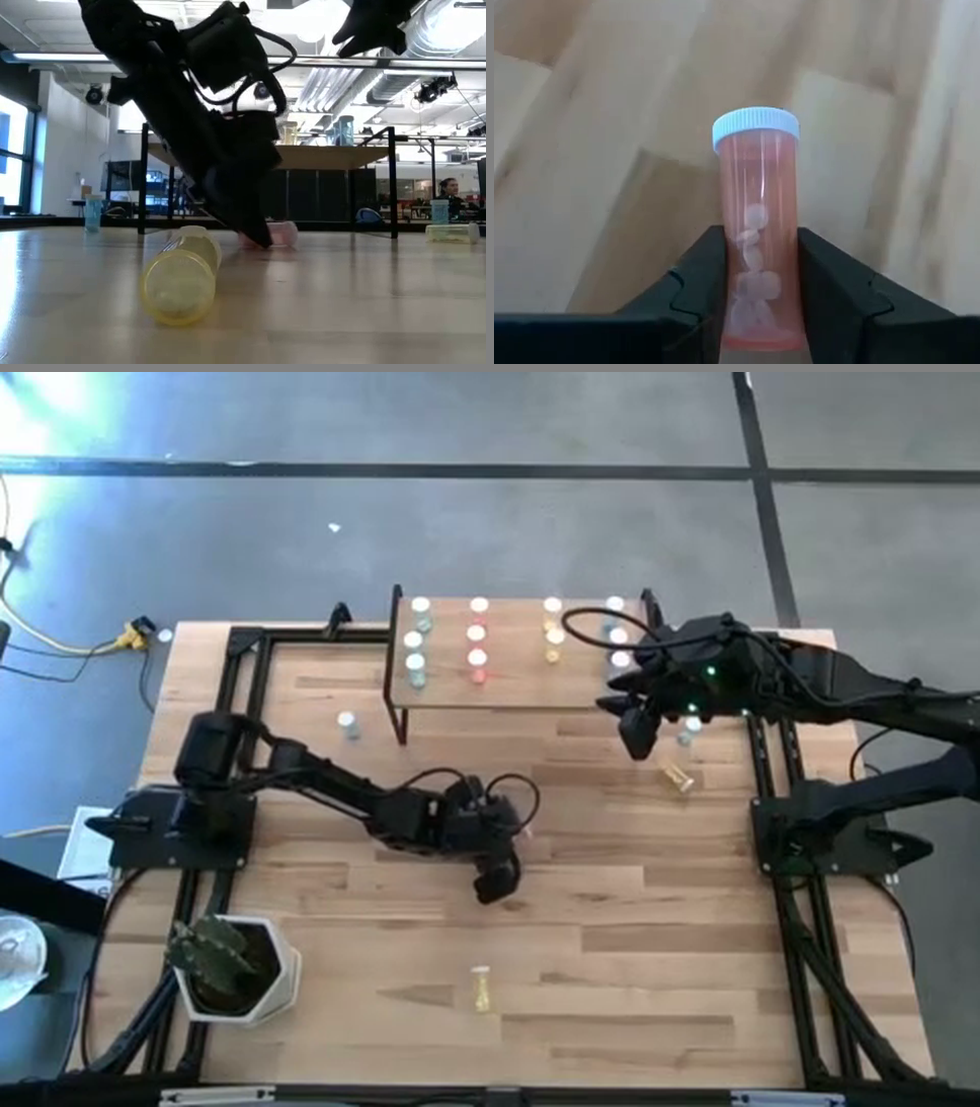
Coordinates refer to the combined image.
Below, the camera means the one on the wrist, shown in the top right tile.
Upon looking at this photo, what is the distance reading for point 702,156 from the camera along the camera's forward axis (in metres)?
0.116

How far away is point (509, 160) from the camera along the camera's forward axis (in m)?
0.116

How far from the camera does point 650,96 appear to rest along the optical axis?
12.2 cm

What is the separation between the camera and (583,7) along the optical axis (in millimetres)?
134

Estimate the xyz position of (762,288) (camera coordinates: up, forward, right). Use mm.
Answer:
(-28, 92, 7)

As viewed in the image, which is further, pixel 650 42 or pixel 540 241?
pixel 650 42

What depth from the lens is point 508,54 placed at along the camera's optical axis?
0.419ft

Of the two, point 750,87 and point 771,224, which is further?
point 750,87

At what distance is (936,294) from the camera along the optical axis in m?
0.103

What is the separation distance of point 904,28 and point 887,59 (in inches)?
0.62

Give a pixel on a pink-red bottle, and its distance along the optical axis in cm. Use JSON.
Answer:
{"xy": [756, 241], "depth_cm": 9.5}

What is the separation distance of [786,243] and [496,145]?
101 mm

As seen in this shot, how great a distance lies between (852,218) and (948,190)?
3.3 centimetres

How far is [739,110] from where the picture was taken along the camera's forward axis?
0.100 metres

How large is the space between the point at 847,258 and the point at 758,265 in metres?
0.023

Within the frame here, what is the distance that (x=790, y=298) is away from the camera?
0.304 ft

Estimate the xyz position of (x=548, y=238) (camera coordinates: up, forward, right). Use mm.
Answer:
(-18, 108, -58)
